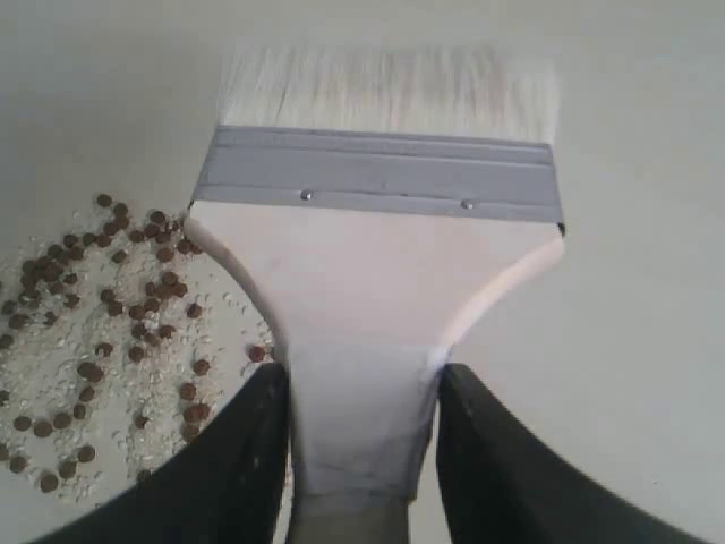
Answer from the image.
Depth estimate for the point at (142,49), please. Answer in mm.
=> 371
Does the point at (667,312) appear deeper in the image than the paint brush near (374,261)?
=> yep
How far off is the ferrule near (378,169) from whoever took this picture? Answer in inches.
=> 4.8
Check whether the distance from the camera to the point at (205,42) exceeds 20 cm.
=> yep
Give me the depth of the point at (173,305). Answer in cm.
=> 30.3
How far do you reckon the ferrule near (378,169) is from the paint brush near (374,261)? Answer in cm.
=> 2.2
